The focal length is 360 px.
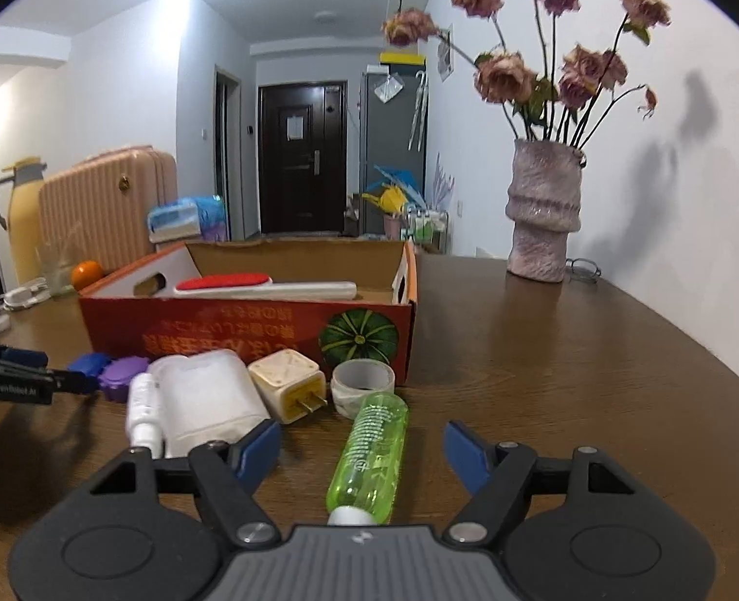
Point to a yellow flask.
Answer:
(22, 214)

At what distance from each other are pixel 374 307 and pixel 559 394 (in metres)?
0.176

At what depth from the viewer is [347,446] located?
0.185 metres

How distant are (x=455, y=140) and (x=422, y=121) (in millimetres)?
1028

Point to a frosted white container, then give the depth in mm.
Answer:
(207, 399), 197 mm

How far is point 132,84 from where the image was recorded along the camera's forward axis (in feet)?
7.056

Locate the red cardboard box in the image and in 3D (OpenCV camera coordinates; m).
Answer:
(246,340), at (-0.101, 0.031, 0.283)

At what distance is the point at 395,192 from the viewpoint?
2732 mm

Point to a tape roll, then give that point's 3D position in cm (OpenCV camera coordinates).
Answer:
[363, 379], at (-0.5, 5.7, 25.7)

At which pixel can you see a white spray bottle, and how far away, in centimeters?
(144, 413), 19.7 centimeters

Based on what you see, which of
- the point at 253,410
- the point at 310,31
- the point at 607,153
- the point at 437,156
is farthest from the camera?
the point at 310,31

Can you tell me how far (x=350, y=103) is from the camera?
436.5 centimetres

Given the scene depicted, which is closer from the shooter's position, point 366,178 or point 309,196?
point 366,178

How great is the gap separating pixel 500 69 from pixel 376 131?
278.7 centimetres

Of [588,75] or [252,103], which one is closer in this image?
[588,75]

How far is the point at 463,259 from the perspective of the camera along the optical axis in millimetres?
693

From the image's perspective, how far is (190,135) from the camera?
8.738 feet

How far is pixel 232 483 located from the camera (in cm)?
6.8

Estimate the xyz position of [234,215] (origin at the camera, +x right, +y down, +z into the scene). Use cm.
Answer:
(-158.4, -103.1, 402.0)

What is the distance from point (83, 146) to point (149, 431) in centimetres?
352.5

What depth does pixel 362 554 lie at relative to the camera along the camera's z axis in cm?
4.7

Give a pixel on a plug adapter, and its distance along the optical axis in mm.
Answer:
[290, 384], 231 mm

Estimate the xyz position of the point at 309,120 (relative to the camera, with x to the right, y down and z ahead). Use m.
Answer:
(-0.787, -2.450, 4.428)
